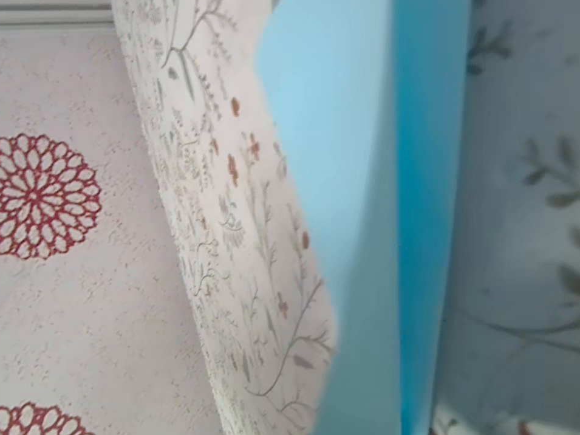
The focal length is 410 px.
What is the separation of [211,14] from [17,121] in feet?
1.792

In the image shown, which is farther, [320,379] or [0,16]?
[0,16]

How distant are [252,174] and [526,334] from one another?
153 mm

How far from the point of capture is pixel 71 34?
678mm

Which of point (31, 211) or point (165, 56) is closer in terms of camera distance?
point (165, 56)

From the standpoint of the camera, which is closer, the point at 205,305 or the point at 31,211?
the point at 205,305

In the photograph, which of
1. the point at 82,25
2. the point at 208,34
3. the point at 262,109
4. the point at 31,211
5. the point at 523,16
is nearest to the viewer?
the point at 523,16

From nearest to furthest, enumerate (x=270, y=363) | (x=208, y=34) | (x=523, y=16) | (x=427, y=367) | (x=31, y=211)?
(x=523, y=16) < (x=427, y=367) < (x=208, y=34) < (x=270, y=363) < (x=31, y=211)

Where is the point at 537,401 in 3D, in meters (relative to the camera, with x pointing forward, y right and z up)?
(0.075, 0.050, -0.034)

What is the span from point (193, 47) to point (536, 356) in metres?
0.243

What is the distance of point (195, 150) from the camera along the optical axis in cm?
32.1

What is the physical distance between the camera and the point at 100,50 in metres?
0.687

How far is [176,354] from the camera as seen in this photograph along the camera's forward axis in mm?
649

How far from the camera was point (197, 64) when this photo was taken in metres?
0.260

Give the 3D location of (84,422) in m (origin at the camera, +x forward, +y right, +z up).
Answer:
(0.597, -0.292, -0.278)

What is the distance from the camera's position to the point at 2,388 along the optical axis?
0.575 meters

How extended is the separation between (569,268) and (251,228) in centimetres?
18.1

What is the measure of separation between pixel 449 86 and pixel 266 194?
0.126 m

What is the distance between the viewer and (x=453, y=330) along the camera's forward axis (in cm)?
9.3

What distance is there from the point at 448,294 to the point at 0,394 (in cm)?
67.4

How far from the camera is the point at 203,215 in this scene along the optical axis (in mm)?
349

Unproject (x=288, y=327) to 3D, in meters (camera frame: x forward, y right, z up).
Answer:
(0.210, 0.000, -0.054)

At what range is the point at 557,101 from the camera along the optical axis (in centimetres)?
6.2
